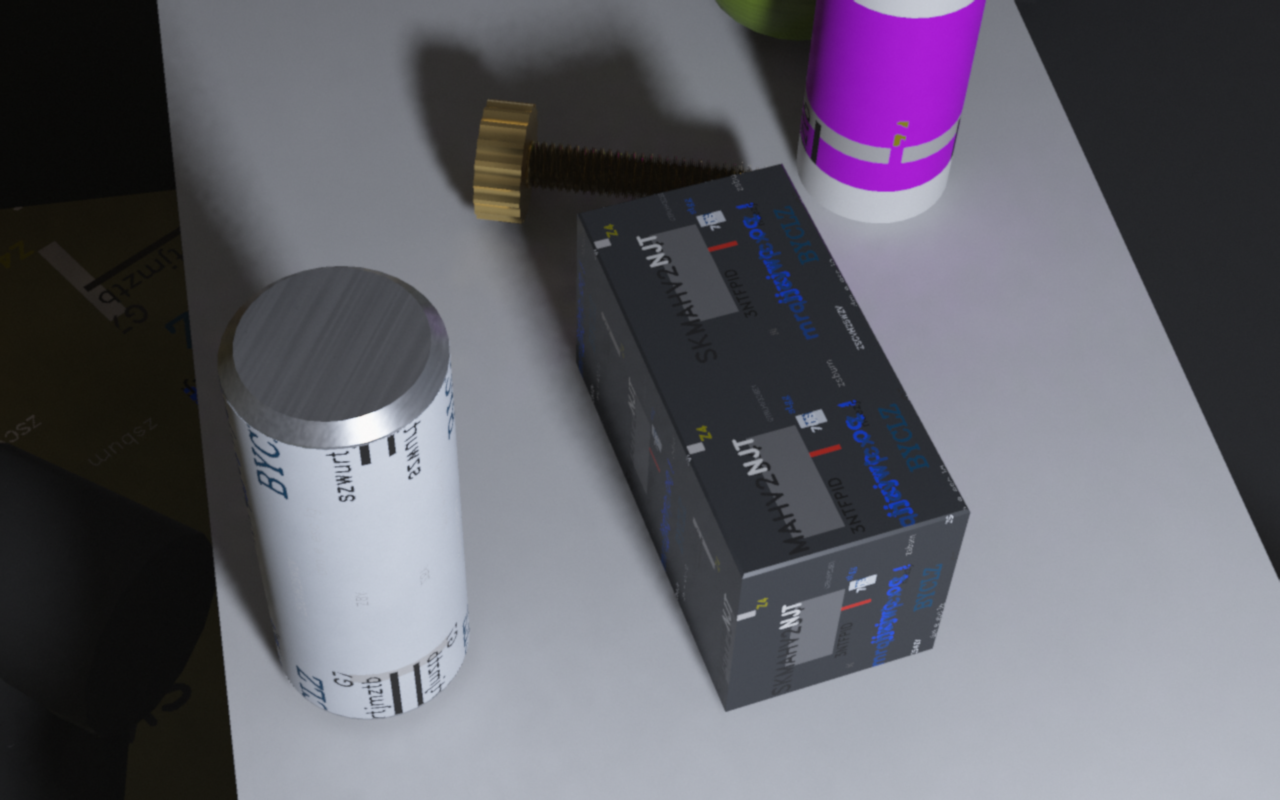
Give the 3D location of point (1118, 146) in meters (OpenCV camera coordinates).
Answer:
(0.610, -0.323, 2.666)

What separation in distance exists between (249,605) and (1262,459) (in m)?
1.963

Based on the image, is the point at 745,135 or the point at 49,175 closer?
the point at 745,135

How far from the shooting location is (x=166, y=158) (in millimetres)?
1236

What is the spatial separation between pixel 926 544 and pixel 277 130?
285 millimetres

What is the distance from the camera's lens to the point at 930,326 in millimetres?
658

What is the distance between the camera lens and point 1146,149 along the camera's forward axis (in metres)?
2.664

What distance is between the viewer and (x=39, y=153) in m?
1.214

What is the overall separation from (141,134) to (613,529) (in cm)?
69.8

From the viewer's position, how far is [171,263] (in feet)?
4.369

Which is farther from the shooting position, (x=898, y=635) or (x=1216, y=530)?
(x=1216, y=530)

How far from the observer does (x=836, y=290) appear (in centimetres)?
57.4

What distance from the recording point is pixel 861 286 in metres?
0.667

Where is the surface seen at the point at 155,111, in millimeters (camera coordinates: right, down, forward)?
(-279, -166, 1205)

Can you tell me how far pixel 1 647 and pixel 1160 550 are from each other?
38.9cm

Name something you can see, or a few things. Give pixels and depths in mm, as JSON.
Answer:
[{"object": "box", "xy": [763, 436], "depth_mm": 543}]

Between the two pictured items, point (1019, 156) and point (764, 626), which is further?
point (1019, 156)

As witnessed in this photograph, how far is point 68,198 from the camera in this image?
49.11 inches
